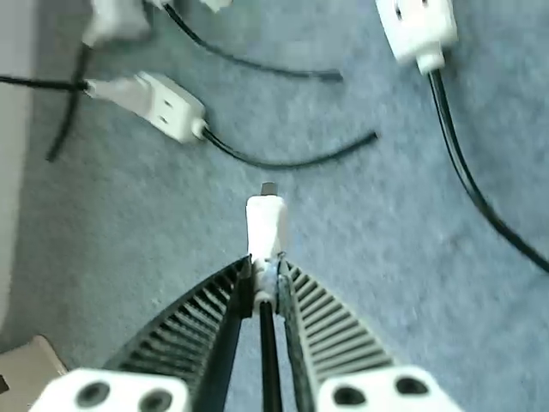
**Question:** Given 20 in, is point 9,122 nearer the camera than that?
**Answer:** Yes

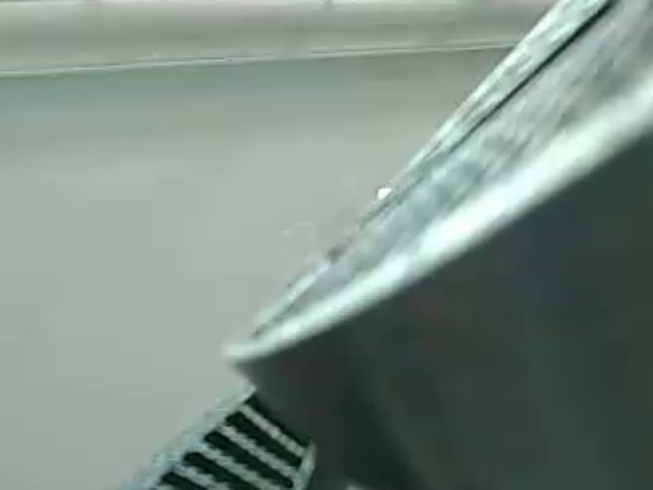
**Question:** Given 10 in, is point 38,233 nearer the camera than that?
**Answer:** No

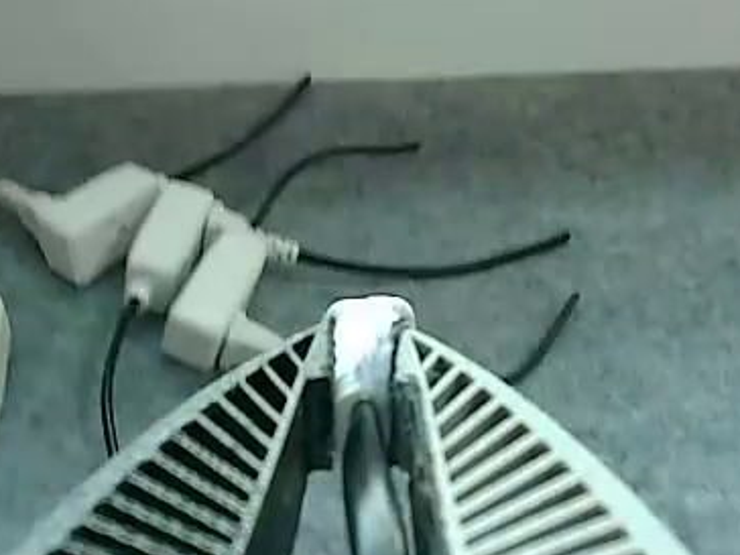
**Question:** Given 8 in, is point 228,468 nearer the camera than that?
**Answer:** Yes

